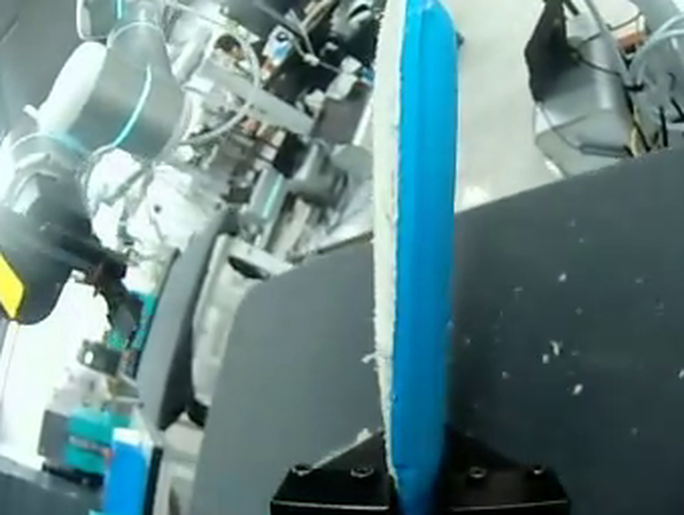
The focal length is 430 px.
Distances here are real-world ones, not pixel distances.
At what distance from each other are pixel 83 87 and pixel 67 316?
4835 mm

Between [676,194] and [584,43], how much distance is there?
3.112 ft

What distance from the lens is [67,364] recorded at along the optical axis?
13.409ft

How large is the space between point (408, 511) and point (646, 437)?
11.5cm

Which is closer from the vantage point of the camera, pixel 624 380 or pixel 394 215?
pixel 394 215

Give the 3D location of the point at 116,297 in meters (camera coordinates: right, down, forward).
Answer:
(-0.173, 0.028, 0.291)

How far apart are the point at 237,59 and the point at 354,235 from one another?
104.5 centimetres

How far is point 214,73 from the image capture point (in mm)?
1841

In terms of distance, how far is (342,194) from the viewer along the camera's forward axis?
2.25 meters

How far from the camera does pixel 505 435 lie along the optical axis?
183 millimetres

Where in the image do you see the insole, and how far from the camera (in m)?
[410, 229], 0.065 m

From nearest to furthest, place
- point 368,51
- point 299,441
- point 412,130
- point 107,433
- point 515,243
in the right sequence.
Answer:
point 412,130 < point 515,243 < point 299,441 < point 107,433 < point 368,51

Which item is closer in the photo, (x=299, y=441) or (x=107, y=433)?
(x=299, y=441)

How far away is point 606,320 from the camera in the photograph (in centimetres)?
16.2

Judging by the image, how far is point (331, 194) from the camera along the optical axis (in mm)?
2307

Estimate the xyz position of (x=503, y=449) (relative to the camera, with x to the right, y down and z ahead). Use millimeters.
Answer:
(75, 93, 180)

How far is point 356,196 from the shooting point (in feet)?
6.89

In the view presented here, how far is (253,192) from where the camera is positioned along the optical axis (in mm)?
3201
